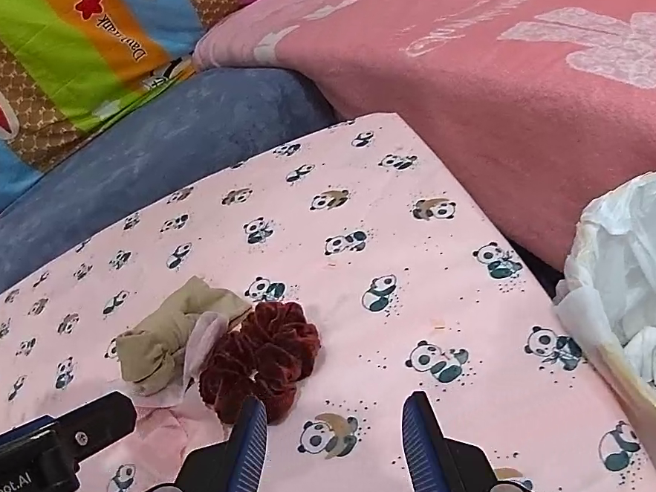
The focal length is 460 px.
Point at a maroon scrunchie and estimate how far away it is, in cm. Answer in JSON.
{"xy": [262, 358], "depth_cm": 27.7}
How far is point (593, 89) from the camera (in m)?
0.34
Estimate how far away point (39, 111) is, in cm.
77.4
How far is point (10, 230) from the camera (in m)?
0.69
